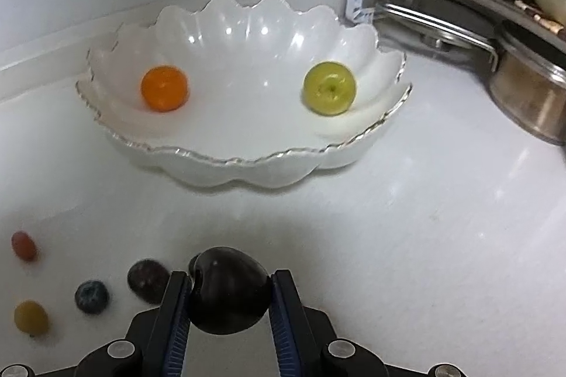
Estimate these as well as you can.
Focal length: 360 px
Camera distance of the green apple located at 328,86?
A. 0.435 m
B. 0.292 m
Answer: B
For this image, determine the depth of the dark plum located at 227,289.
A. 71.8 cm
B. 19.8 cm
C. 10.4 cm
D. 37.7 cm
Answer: C
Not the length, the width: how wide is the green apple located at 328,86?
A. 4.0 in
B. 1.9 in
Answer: B
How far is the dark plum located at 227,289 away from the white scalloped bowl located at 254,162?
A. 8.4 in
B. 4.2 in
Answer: B
